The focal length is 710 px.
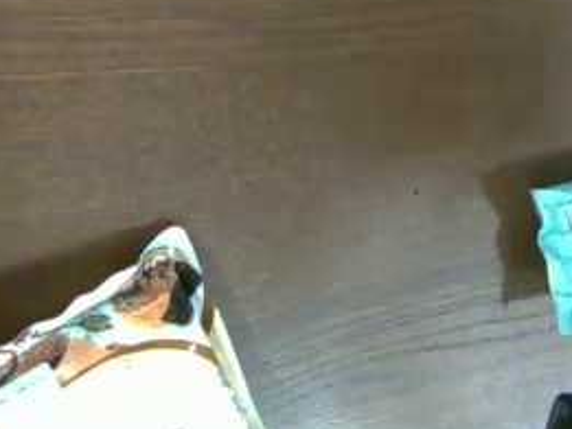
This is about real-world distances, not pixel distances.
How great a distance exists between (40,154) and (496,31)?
25.7 cm

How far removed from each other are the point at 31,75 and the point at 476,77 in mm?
238

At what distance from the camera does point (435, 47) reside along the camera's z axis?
15.17 inches

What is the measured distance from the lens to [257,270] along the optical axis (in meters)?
0.345

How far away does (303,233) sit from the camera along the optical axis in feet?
1.167

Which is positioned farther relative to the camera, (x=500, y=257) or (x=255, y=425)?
(x=500, y=257)

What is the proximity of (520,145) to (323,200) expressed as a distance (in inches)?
5.10

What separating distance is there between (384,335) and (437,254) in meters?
0.052

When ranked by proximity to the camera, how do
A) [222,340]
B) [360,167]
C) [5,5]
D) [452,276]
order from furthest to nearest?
1. [452,276]
2. [360,167]
3. [222,340]
4. [5,5]

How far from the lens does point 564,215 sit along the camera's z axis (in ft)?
1.309

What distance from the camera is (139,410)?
0.975 ft

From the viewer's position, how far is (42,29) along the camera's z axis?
291mm

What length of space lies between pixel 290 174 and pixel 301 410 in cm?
11.8

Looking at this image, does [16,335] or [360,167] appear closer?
[16,335]

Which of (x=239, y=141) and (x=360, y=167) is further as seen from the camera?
(x=360, y=167)

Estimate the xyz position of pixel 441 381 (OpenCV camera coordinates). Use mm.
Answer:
(82, 90, 401)

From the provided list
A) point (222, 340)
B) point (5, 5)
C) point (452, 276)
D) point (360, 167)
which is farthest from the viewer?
point (452, 276)

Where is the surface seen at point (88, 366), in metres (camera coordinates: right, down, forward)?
(-0.081, 0.062, 0.286)

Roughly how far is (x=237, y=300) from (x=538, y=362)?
195 millimetres

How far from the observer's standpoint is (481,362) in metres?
0.413

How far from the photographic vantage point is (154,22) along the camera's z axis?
1.030 feet

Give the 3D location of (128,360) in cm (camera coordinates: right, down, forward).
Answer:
(-6.7, 6.1, 29.5)

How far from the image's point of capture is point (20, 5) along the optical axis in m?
0.286
